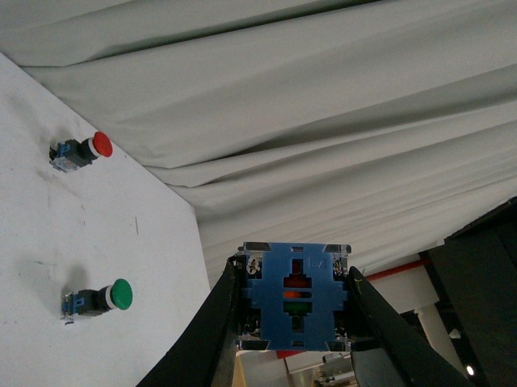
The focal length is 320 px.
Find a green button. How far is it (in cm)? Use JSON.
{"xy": [121, 290], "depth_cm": 38.9}
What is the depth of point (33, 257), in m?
0.366
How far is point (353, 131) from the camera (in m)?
0.734
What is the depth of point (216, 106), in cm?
56.9
